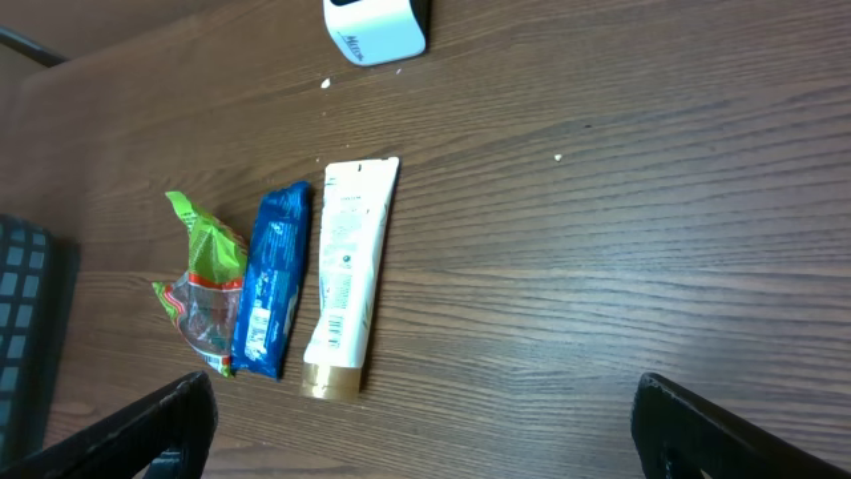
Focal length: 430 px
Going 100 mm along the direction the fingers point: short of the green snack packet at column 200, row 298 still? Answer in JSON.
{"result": true}
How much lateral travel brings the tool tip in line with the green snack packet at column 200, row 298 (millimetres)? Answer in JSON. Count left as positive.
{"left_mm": 206}
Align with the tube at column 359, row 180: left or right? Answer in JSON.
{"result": "left"}
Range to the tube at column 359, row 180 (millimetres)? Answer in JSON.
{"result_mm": 399}
